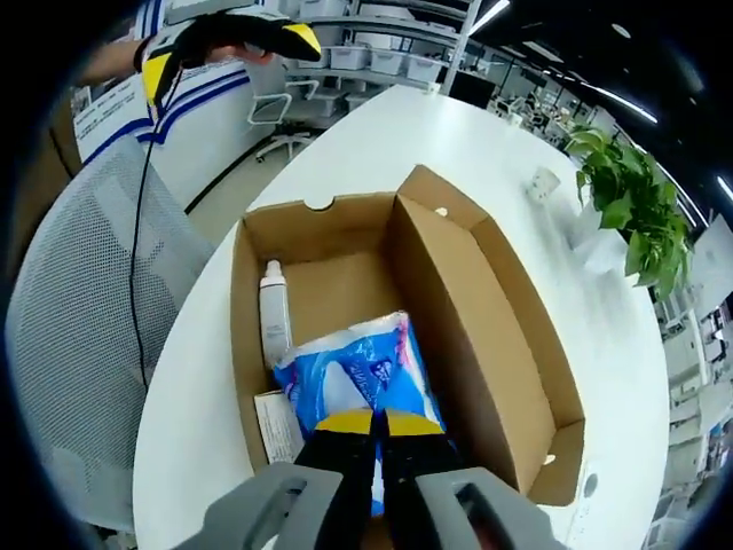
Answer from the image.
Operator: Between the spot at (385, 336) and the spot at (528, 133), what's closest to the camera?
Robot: The spot at (385, 336)
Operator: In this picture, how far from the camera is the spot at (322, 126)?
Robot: About 170.6 cm
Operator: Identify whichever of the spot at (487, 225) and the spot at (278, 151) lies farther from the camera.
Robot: The spot at (278, 151)
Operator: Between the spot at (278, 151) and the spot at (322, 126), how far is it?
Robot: About 44.0 cm
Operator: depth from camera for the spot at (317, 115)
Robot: About 139.2 cm
